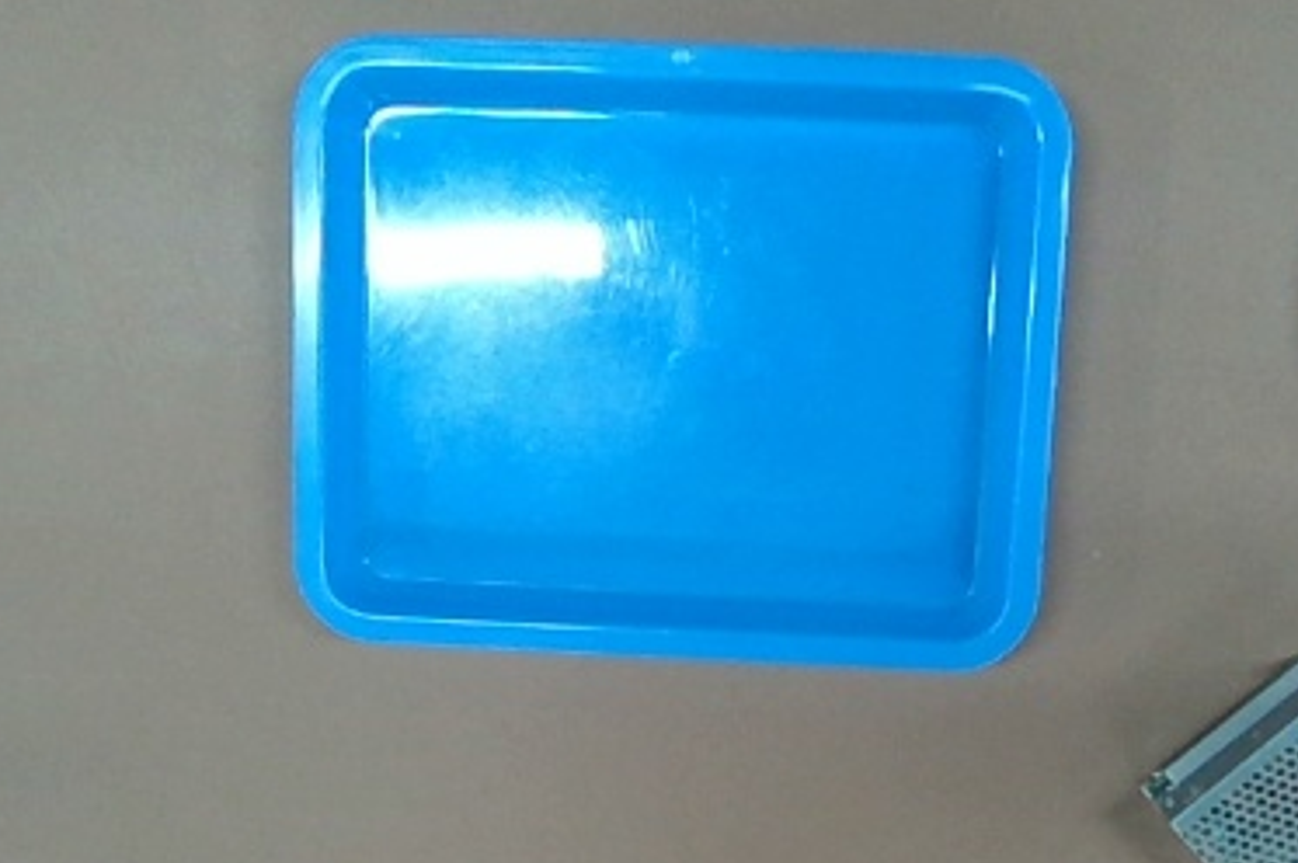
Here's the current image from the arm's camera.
[request] Find the true width of the blue tray. Report lengths in m. Tell me briefly.
[reply] 0.34 metres wide.
[request] Tell me the distance between the camera and the blue tray. Report lengths in m. Tell me briefly.
[reply] It's 0.61 metres away.
